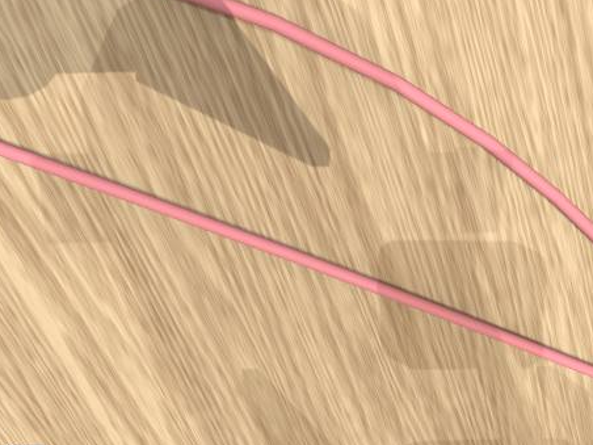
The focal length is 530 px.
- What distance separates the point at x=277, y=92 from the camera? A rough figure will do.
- 7 in.
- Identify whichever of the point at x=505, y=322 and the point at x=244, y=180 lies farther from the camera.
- The point at x=505, y=322.
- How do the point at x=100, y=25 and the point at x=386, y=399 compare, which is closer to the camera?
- The point at x=100, y=25.
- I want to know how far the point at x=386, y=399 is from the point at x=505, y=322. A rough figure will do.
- 2 in.
